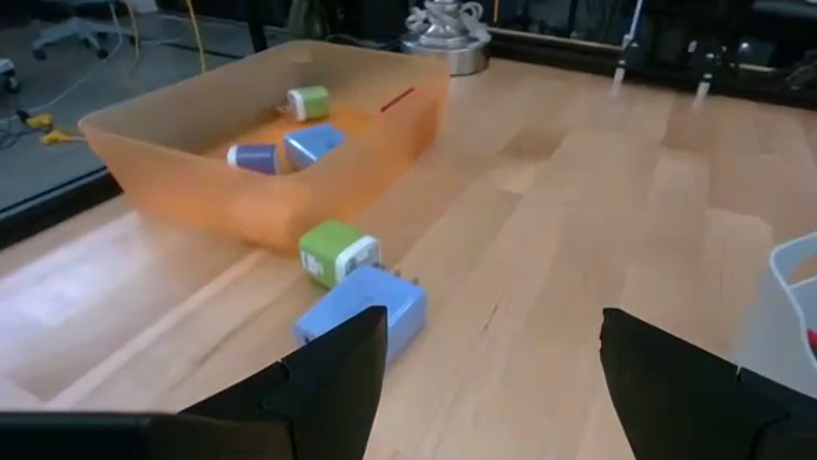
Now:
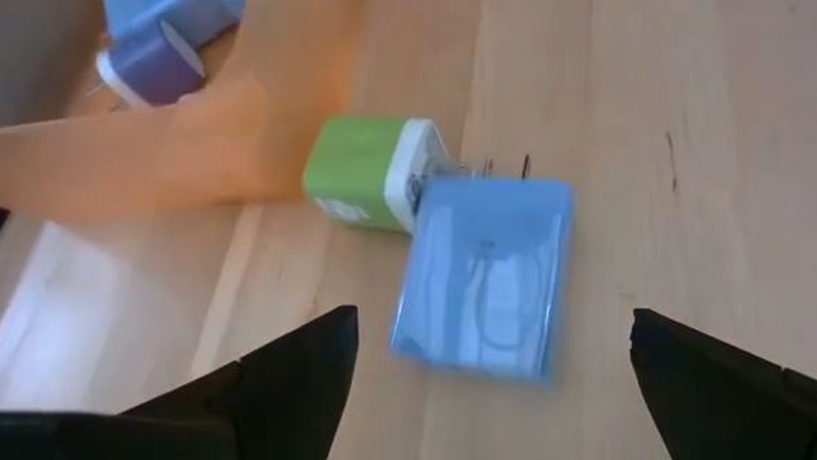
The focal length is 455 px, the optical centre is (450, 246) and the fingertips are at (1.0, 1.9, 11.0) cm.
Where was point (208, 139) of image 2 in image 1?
[269, 199]
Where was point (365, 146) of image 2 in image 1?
[338, 234]
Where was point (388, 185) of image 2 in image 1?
[339, 257]
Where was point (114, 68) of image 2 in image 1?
[236, 154]
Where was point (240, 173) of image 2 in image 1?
[274, 224]
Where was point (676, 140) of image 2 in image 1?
[499, 310]
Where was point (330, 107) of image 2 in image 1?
[336, 221]
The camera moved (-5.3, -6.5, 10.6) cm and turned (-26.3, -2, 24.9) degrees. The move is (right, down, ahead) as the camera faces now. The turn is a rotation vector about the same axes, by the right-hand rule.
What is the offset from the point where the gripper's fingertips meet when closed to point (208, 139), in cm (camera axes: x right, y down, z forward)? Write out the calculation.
Same point in image 1: (269, 199)
Lens distortion: small
With the camera's turn undone = (269, 199) rotated by (26.3, 2, -24.9) degrees = (215, 64)
Disparity in y = 64 - 139 = -75 px
Pixels from centre = 64 - 246 = -182 px
Depth = (focal length * move down - pixels from centre * move ahead) / disparity = (455 * (-6.5) - (-182) * 10.6) / (-75) = (-2957.5 - (-1929.2)) / (-75) = -1028.3 / (-75) = 13.7 cm
Right of the camera = (x - centre x) * depth / focal length = (208 - 450) * 13.7 / 455 = -7.3 cm
Down from the camera = (y - centre y) * depth / focal length = (139 - 246) * 13.7 / 455 = -3.2 cm
Offset = (right, down, depth) - fingertips = (-7.3, -3.2, 13.7) - (1.0, 1.9, 11.0) = (-8.3, -5.1, 2.7) cm
Between the fingers? no
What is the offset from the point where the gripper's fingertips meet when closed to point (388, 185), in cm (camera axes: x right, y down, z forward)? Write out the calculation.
Same point in image 1: (339, 257)
Lens distortion: small
With the camera's turn undone = (339, 257) rotated by (26.3, 2, -24.9) degrees = (317, 91)
Disparity in y = 91 - 185 = -94 px
Pixels from centre = 91 - 246 = -155 px
Depth = (focal length * move down - pixels from centre * move ahead) / disparity = (455 * (-6.5) - (-155) * 10.6) / (-94) = (-2957.5 - (-1643)) / (-94) = -1314.5 / (-94) = 14.0 cm
Right of the camera = (x - centre x) * depth / focal length = (388 - 450) * 14.0 / 455 = -1.9 cm
Down from the camera = (y - centre y) * depth / focal length = (185 - 246) * 14.0 / 455 = -1.9 cm
Offset = (right, down, depth) - fingertips = (-1.9, -1.9, 14.0) - (1.0, 1.9, 11.0) = (-2.9, -3.8, 3.0) cm
Between the fingers? no
